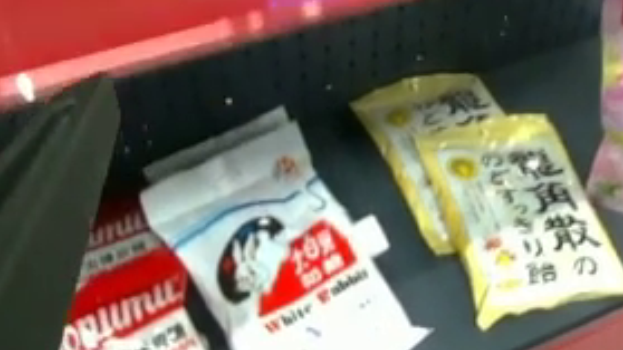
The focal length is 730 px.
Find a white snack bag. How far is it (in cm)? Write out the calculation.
Location: (251, 221)
Endpoints: (215, 318), (352, 231)
Size in the image = sqrt((352 - 215)^2 + (318 - 231)^2) = 162 px
True size ≈ 12.2 cm
Depth = focal length * true size / size in the image = 730 * 12.2 / 162 = 55.0 cm
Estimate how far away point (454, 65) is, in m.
0.75
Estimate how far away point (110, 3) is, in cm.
18.8
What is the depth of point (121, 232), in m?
0.58
